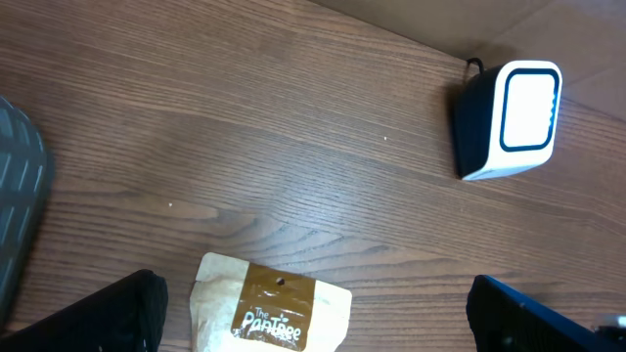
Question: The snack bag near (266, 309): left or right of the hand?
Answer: Left

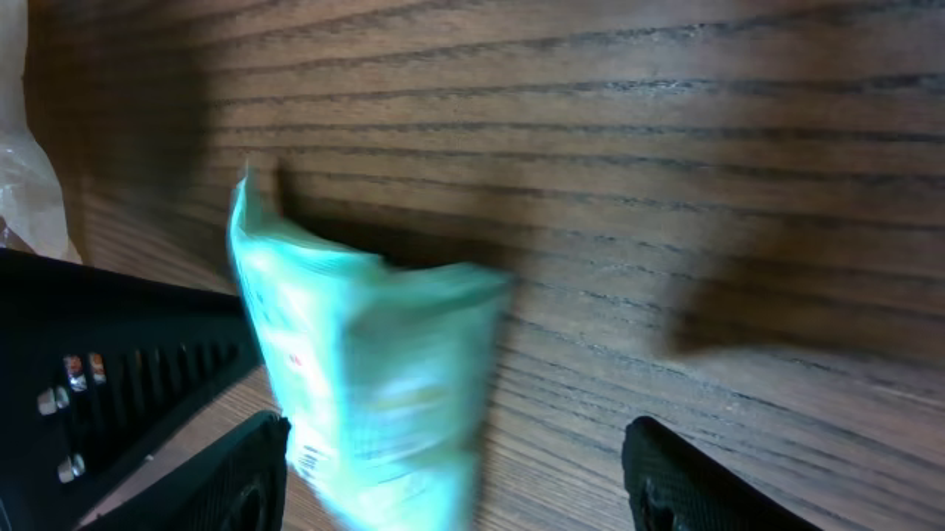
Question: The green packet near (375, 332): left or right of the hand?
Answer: Left

